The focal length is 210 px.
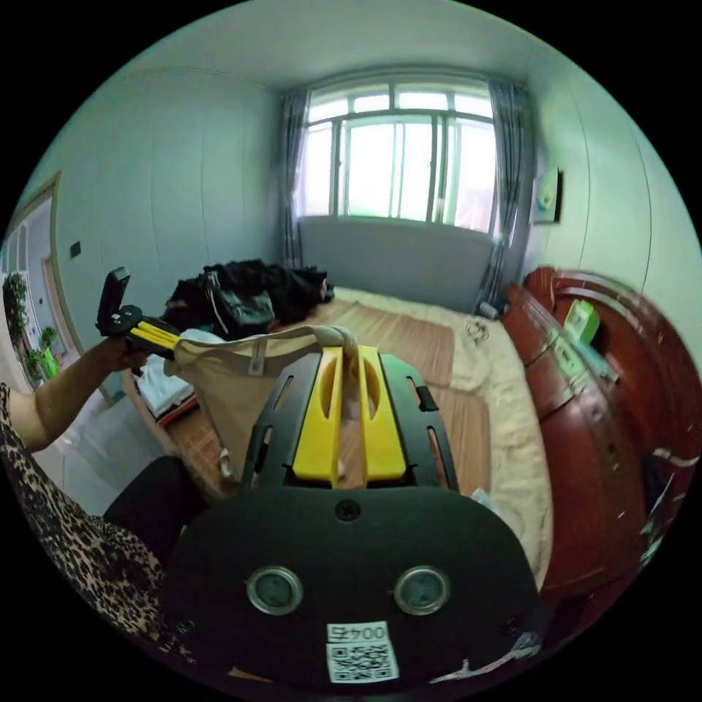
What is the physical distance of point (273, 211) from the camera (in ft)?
7.048

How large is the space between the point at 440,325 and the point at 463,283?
3.094 ft

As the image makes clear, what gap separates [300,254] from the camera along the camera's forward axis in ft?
8.040

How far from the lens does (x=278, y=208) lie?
2.179m

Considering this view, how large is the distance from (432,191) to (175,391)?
8.110 ft

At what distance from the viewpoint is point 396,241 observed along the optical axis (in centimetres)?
191.4

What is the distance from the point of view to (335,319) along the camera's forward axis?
1241mm

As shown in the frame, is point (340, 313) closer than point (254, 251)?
Yes

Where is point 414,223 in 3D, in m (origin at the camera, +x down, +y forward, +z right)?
(-1.353, 1.792, 0.632)

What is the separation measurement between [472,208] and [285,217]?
7.212ft

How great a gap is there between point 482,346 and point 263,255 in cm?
256.8

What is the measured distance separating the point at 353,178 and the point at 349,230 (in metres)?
0.701

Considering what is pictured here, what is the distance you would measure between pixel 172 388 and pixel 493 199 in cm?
263.4

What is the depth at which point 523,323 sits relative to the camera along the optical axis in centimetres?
96.9

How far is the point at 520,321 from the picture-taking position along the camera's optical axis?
101.6cm

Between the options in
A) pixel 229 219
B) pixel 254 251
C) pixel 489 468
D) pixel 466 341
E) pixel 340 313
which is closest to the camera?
pixel 489 468

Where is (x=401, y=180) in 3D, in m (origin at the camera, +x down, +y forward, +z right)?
(-1.875, 1.694, 0.522)

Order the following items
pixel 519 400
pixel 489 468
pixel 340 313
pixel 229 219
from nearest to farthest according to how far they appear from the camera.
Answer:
pixel 489 468 → pixel 519 400 → pixel 340 313 → pixel 229 219

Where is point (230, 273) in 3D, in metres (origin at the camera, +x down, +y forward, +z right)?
(-0.499, 1.056, -0.740)

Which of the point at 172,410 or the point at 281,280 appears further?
the point at 281,280

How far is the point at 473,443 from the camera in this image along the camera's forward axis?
58.1 cm

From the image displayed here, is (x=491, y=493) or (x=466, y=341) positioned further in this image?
(x=466, y=341)

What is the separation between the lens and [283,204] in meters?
2.134
